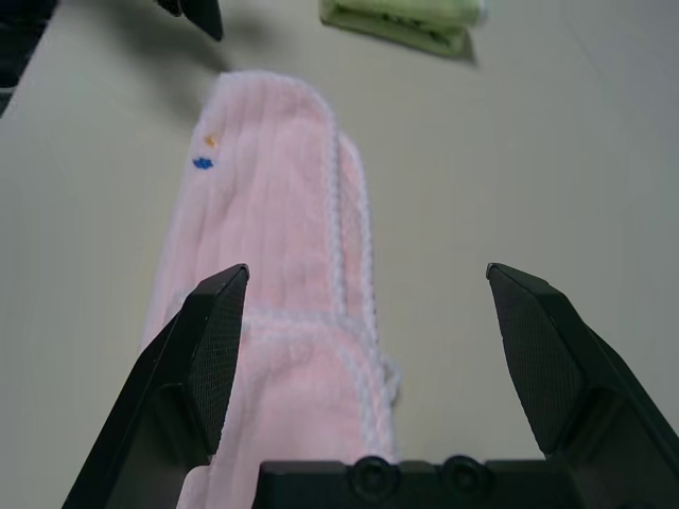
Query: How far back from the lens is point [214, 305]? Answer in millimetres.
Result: 98 millimetres, roughly.
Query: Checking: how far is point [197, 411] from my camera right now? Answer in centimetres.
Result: The depth is 8.3 centimetres.
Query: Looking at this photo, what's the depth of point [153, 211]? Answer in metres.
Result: That's 0.261 metres.
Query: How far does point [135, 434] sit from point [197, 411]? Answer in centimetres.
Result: Somewhere around 1.6 centimetres.
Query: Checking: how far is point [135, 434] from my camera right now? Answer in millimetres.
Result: Roughly 68 millimetres from the viewpoint.
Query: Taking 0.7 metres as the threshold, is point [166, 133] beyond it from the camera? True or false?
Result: False
